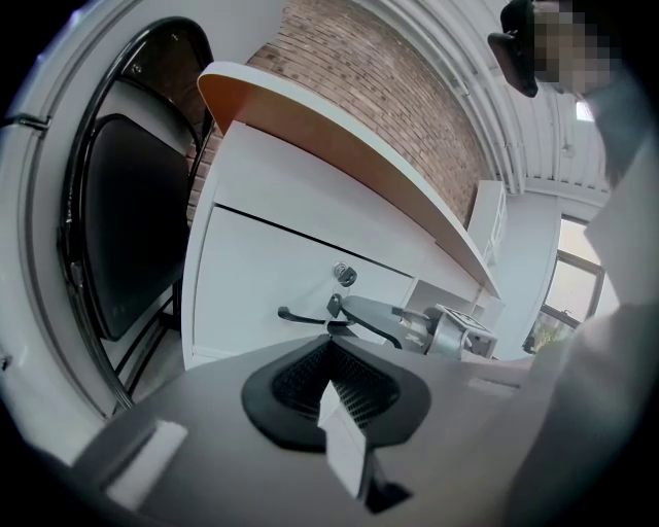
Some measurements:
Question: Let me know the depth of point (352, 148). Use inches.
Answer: Depth: 4.2 inches.

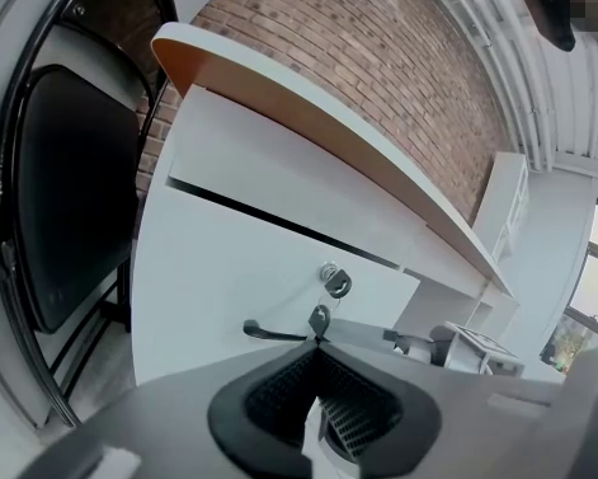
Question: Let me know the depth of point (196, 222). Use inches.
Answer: Depth: 6.3 inches.

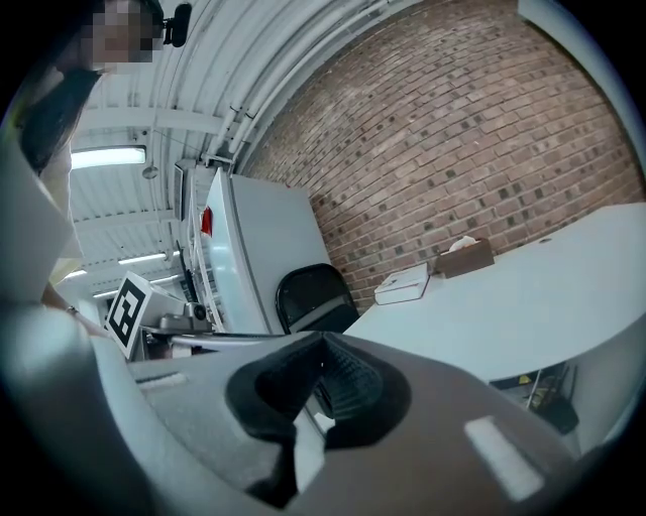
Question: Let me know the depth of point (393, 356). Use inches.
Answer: Depth: 2.6 inches.

